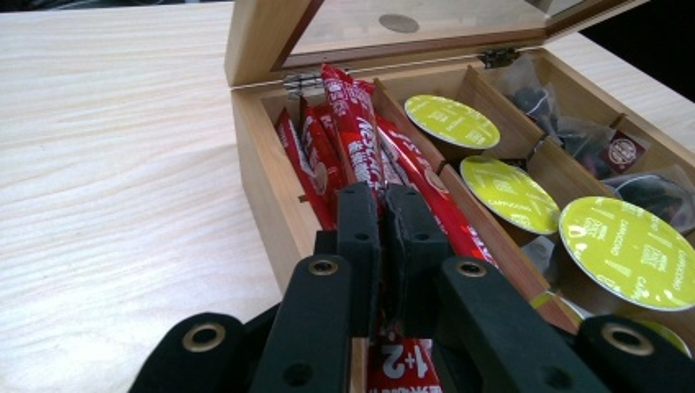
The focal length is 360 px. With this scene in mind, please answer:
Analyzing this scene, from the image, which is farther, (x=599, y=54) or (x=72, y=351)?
(x=599, y=54)

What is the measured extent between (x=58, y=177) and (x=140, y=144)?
51mm

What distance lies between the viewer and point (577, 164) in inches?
7.12

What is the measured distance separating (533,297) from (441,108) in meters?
0.108

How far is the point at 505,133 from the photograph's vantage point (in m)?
0.211

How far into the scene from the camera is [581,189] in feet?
0.585

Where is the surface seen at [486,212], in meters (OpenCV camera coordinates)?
(0.058, 0.006, 0.150)

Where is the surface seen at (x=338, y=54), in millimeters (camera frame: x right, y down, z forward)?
(-5, -74, 184)

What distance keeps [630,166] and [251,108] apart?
0.711 feet

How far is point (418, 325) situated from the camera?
0.082 metres

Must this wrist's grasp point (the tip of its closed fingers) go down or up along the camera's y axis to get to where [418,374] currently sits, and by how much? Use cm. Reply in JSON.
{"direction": "down", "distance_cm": 3.8}

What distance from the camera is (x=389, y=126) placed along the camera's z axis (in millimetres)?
175

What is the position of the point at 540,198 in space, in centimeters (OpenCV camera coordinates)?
(9.2, 0.1, 16.9)

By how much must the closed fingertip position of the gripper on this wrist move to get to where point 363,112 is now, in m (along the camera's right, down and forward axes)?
(-0.003, -0.043, 0.037)

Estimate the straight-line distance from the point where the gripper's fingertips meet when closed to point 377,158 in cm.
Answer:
2.9

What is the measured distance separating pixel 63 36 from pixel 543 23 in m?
0.397

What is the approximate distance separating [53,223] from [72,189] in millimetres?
26

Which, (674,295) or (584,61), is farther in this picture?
(584,61)

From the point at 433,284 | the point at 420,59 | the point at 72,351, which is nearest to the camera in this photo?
the point at 433,284

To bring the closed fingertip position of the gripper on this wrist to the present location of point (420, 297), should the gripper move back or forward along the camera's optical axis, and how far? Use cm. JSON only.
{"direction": "back", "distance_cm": 3.3}

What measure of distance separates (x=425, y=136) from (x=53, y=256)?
0.206 meters

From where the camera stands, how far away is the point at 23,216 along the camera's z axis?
0.660 ft

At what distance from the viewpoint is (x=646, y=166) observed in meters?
0.207

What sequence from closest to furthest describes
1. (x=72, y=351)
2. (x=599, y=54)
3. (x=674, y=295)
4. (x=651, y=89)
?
(x=674, y=295), (x=72, y=351), (x=651, y=89), (x=599, y=54)

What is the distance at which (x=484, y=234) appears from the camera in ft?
0.485

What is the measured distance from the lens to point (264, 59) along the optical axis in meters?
0.152
